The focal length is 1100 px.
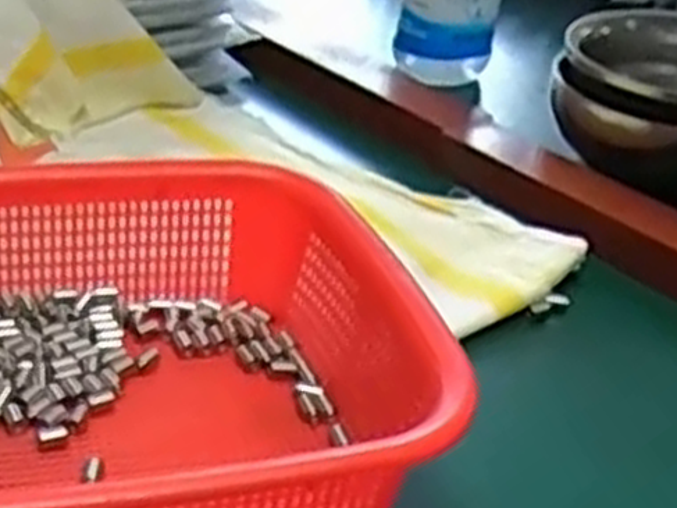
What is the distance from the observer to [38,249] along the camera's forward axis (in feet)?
1.581

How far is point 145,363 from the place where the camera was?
462mm

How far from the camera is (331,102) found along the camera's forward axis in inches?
30.07

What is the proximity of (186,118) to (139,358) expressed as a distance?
286 mm

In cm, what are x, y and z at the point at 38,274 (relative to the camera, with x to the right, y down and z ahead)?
(-13.7, 0.9, 48.7)

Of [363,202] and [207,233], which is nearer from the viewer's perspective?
[207,233]

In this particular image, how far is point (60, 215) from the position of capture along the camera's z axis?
476 millimetres

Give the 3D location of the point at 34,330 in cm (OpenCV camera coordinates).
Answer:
(-13.2, 3.3, 46.4)

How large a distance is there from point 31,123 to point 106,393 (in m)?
0.250

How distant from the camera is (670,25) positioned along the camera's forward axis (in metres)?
0.722

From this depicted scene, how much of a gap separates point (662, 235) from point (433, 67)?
23.2cm

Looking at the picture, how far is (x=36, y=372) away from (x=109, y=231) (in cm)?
8.2

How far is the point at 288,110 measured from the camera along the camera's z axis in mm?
777

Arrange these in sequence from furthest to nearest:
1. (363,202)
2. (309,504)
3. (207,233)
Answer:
1. (363,202)
2. (207,233)
3. (309,504)

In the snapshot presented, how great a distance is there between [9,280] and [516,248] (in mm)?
262

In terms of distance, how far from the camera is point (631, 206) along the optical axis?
0.679m

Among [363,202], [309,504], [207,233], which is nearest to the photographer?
[309,504]

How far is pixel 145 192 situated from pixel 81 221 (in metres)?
0.032

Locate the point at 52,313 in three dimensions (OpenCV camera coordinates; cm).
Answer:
(-12.7, 2.7, 47.7)

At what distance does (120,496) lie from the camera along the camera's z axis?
1.001 ft

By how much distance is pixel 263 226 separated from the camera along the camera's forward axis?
494mm

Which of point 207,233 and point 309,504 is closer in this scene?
point 309,504
